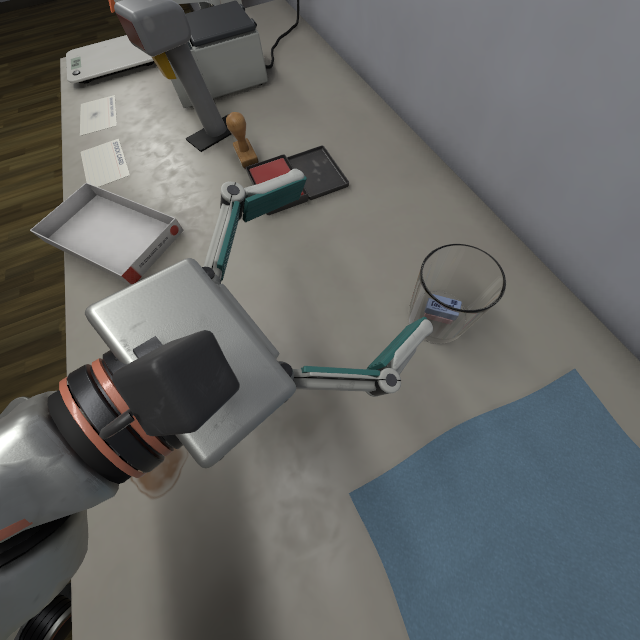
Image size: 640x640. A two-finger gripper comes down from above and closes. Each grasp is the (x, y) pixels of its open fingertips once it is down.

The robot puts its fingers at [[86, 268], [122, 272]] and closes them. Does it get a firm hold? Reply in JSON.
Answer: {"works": false, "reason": "finger_hits_object"}

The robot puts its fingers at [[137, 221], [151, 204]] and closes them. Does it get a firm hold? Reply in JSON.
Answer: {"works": true}

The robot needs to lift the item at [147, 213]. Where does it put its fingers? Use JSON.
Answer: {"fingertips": [[125, 217], [138, 199]]}

